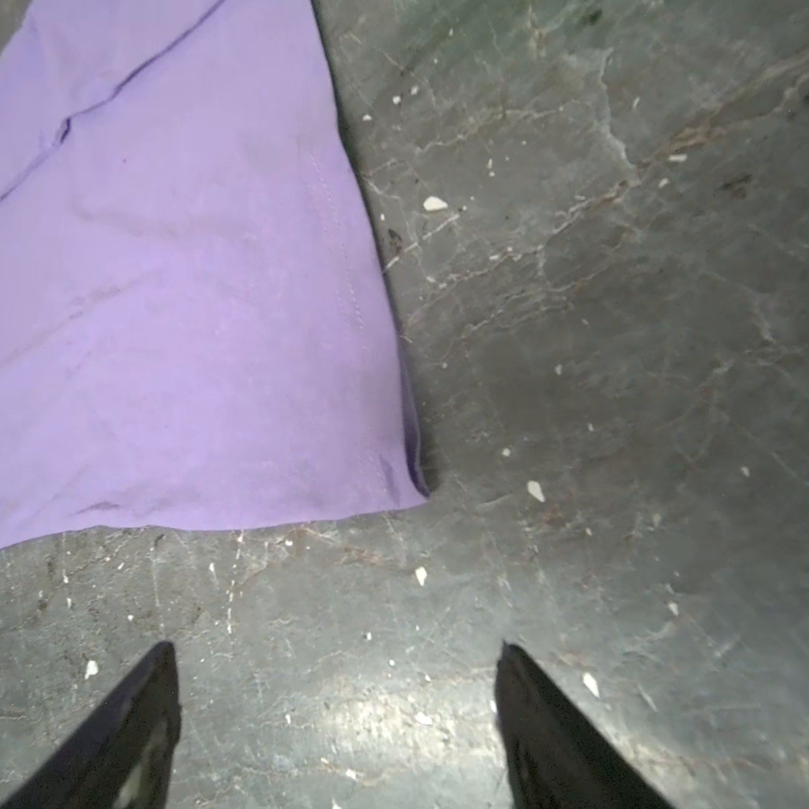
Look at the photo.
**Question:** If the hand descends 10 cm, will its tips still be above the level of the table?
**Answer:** No.

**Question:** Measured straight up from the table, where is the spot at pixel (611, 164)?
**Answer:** 0.0 cm.

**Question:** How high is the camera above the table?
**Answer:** 16.4 cm.

